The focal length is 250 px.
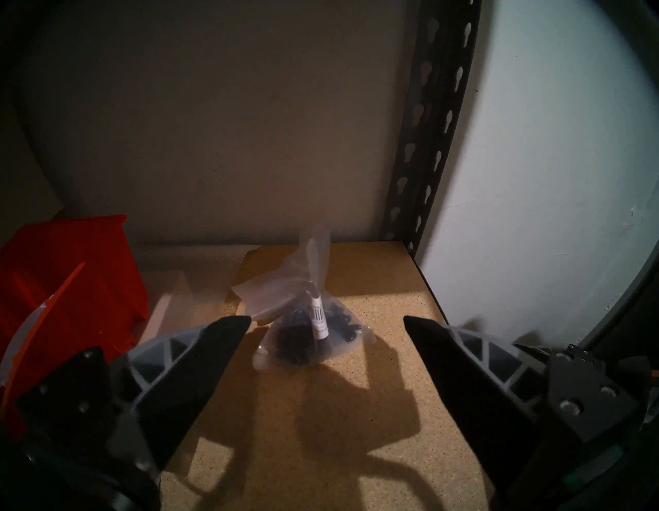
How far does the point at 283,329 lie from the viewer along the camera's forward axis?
192 mm

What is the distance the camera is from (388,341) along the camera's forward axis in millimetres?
212

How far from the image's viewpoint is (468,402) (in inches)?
2.65

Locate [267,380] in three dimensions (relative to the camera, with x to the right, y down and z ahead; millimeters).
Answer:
(-45, 95, 182)

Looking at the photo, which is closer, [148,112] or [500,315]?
[148,112]

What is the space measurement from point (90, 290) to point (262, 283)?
0.093 meters

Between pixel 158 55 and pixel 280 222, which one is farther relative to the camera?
pixel 280 222

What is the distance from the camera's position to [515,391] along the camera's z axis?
0.058 meters

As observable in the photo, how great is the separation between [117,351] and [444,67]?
32.7 cm

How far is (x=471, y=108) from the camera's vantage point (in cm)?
24.3

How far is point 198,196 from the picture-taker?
276 mm

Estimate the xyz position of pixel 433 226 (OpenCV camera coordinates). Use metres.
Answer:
(0.148, -0.039, 0.342)

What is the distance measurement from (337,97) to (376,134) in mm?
55

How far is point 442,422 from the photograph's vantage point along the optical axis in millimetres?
162

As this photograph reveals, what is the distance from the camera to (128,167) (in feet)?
0.793

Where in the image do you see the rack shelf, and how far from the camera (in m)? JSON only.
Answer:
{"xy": [385, 310], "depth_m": 0.238}

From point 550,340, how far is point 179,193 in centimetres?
104.5
